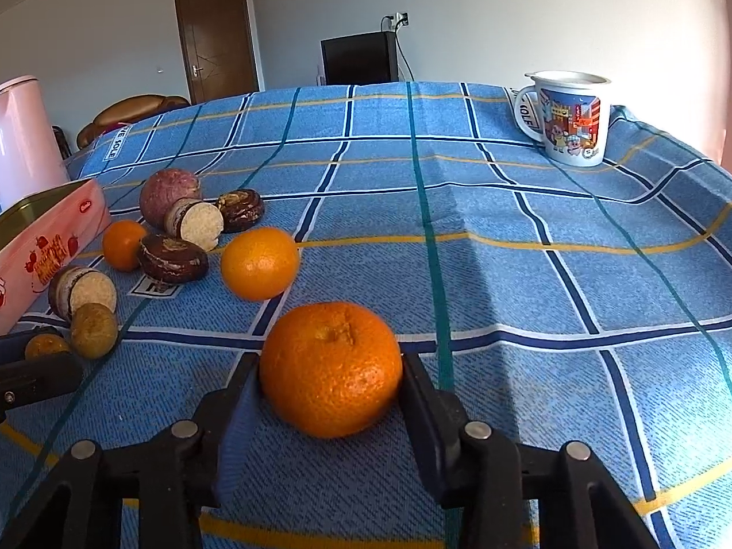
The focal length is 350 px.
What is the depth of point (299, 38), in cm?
261.8
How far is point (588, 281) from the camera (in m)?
0.154
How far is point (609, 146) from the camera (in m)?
0.290
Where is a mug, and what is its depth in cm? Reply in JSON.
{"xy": [570, 109], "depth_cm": 26.8}
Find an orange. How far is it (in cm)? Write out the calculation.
Location: (331, 358)
Edges: (259, 370), (401, 370)
Size in pixels = 401 − 259 = 142 px
Physical size ≈ 4.3 cm
Distance from the camera = focal length × physical size ÷ size in pixels = 350 × 4.3 ÷ 142 = 10.6 cm
